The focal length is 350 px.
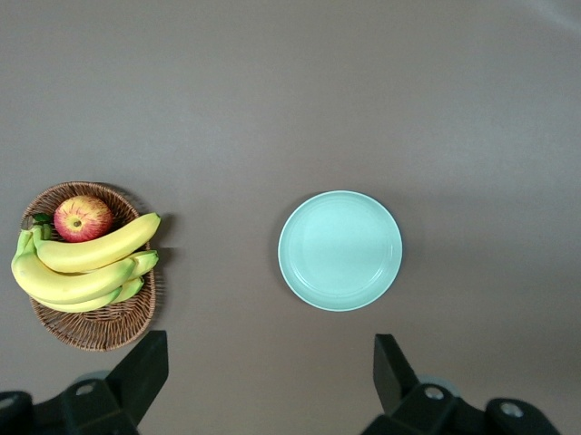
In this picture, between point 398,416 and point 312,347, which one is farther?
point 312,347

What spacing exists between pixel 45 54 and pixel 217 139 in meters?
0.291

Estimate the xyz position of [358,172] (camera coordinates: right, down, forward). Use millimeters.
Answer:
(105, -79, 571)

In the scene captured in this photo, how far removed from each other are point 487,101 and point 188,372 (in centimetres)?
67.9

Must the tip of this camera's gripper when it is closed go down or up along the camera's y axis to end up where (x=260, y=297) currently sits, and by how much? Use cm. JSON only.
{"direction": "down", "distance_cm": 6.8}

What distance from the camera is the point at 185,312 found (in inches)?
23.73

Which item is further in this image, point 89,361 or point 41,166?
point 89,361

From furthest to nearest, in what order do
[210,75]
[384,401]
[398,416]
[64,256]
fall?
1. [210,75]
2. [64,256]
3. [384,401]
4. [398,416]

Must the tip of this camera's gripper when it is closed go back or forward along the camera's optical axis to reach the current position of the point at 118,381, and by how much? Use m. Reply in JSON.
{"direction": "back", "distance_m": 0.051}

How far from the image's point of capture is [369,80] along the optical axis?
55.1cm

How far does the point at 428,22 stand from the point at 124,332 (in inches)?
27.44

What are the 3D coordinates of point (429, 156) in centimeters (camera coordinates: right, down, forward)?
(22.1, -10.6, 56.9)

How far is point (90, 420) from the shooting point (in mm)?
87

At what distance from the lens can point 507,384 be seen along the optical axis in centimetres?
62.4

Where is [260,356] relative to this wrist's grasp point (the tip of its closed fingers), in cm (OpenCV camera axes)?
(-4.8, 17.5, 45.1)

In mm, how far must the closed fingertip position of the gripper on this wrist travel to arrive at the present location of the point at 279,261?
403

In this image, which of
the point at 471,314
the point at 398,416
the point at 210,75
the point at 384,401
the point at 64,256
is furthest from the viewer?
the point at 471,314

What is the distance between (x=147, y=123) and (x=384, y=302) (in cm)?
48.9

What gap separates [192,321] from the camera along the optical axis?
605mm

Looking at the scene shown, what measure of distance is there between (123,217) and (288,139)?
291mm

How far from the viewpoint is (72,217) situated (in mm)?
503

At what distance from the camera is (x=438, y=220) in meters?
0.584

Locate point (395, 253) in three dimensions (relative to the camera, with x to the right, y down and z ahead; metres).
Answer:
(0.165, 0.052, 0.570)

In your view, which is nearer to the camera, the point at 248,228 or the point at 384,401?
the point at 384,401

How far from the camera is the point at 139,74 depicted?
0.545 metres

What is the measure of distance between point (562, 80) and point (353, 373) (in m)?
0.594

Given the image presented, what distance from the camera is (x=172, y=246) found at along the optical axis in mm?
585
